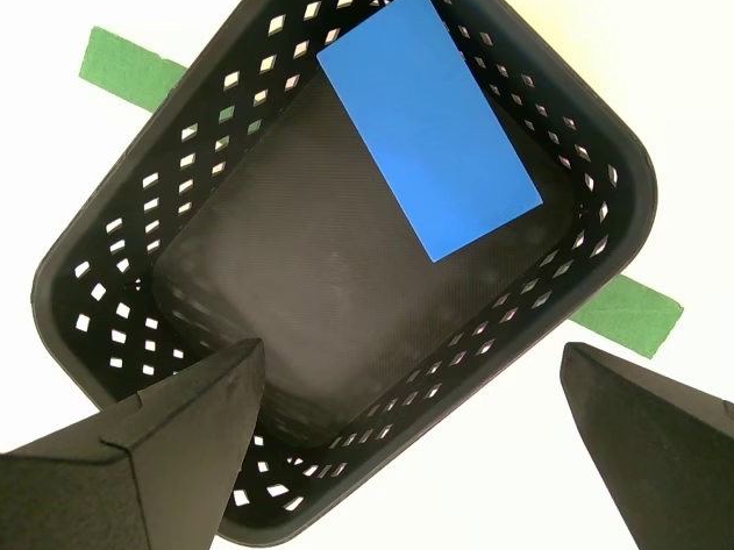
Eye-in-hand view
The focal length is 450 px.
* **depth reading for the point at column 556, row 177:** 17 centimeters
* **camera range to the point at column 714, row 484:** 6 centimeters
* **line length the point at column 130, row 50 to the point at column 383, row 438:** 19 centimeters
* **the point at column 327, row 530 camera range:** 22 centimeters
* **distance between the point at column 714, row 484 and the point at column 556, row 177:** 13 centimeters
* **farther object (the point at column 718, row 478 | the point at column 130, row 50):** The point at column 130, row 50
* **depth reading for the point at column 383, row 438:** 15 centimeters
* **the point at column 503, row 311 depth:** 16 centimeters
